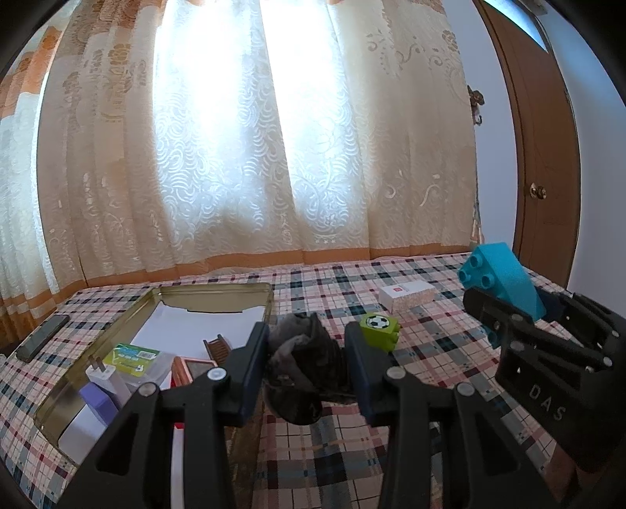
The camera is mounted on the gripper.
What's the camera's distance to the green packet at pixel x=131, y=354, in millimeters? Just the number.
198
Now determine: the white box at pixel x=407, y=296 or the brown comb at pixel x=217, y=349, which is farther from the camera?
white box
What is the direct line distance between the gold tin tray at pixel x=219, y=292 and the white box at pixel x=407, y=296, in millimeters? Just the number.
270
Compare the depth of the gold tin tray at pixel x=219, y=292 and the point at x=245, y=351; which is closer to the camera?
point at x=245, y=351
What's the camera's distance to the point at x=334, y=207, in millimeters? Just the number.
471
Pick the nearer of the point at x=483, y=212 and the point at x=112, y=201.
point at x=112, y=201
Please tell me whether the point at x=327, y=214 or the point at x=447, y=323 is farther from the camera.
point at x=327, y=214
